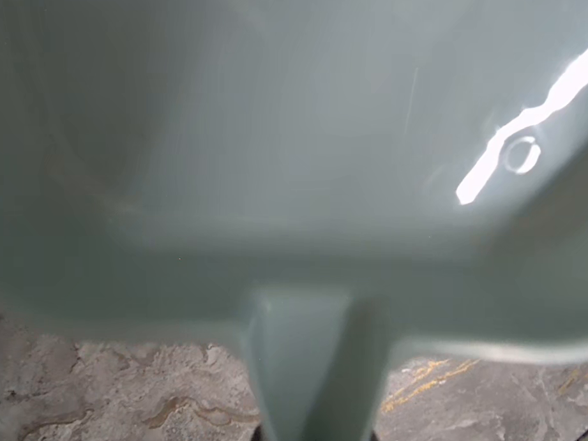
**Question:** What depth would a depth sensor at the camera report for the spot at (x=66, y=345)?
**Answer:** 9.1in.

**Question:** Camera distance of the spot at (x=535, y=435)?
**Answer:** 8.1in.

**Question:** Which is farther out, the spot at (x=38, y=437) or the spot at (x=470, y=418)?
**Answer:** The spot at (x=38, y=437).

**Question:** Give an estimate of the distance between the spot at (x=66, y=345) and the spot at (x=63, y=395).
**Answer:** 1.2in.

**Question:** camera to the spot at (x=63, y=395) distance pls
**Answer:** 9.5in.

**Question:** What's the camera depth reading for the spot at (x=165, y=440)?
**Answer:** 9.4in.

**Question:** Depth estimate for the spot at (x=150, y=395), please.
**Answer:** 9.2in.

